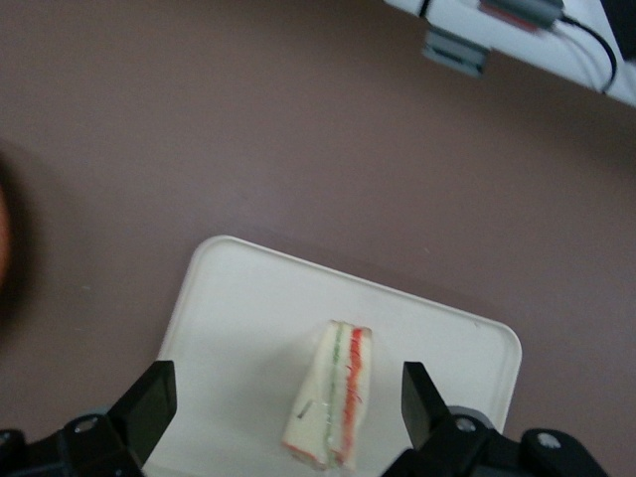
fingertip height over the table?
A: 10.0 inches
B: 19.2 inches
A: 10.0 inches
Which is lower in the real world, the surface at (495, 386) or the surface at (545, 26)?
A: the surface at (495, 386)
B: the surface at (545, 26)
A: the surface at (495, 386)
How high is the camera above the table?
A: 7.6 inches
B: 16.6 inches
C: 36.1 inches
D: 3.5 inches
B: 16.6 inches
